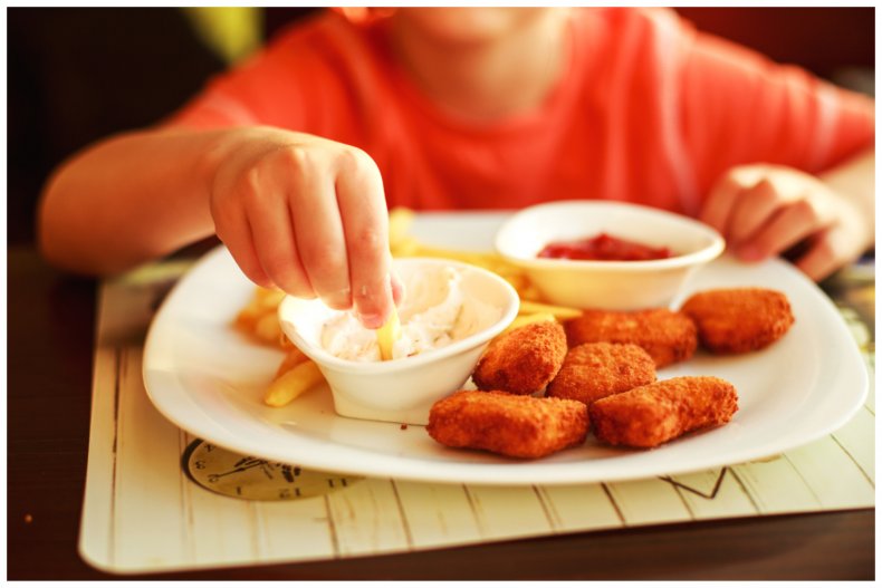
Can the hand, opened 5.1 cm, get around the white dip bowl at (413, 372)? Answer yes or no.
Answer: No.
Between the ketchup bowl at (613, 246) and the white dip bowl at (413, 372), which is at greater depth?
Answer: The ketchup bowl.
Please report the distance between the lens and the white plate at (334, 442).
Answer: 49.5 cm.
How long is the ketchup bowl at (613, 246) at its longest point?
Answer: 10.5 cm.
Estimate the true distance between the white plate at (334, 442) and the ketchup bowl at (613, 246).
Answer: 20.2 cm.
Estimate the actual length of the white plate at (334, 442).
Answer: 28.1 cm.
